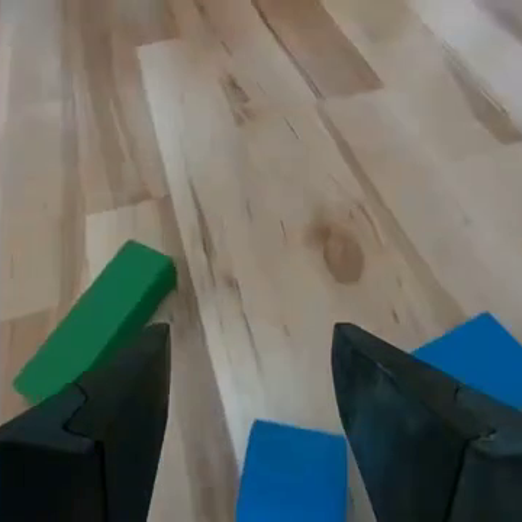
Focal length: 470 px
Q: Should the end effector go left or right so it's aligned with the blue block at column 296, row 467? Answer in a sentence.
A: The blue block at column 296, row 467 is positioned to the gripper's right.
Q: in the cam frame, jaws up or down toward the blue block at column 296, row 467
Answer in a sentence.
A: The gripper, to aim squarely at the blue block at column 296, row 467, must move in the image down.
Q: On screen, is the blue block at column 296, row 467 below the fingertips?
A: Yes.
